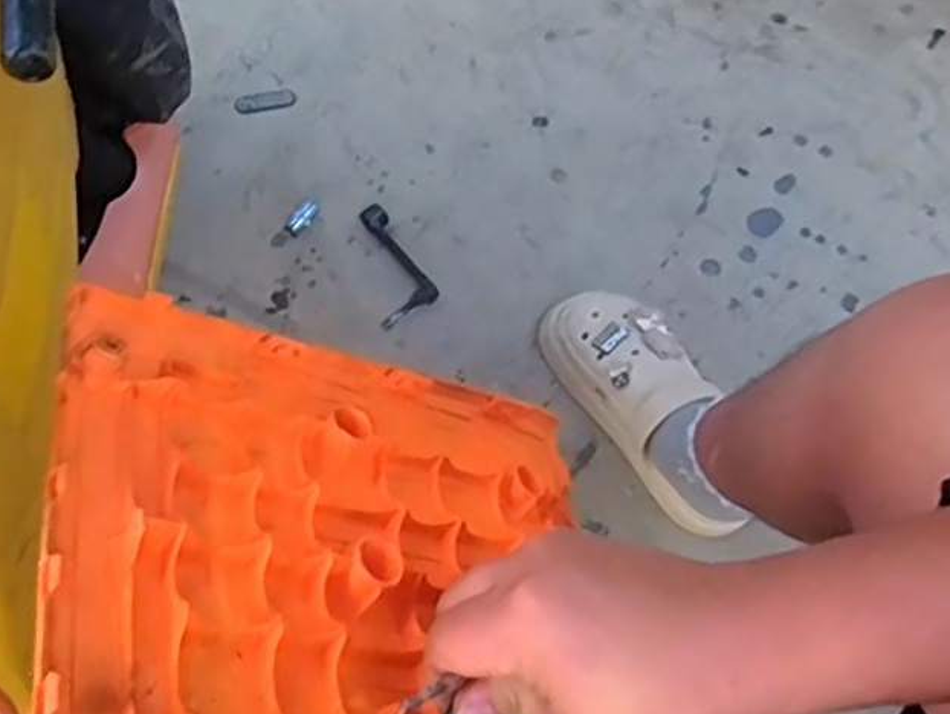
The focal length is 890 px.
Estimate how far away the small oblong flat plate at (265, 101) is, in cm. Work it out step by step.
Endpoints: (233, 108), (297, 96)
Actual size ≈ 7.5 cm
Size in the image = √((297 - 233)² + (108 - 96)²) = 65 px
Distance from the camera = focal length · actual size / size in the image = 890 · 7.5 / 65 = 102.7 cm
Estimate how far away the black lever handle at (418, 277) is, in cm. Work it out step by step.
Endpoints: (361, 211), (418, 308)
Actual size ≈ 12.1 cm
Size in the image = √((418 - 361)² + (308 - 211)²) = 113 px
Distance from the camera = focal length · actual size / size in the image = 890 · 12.1 / 113 = 95.3 cm
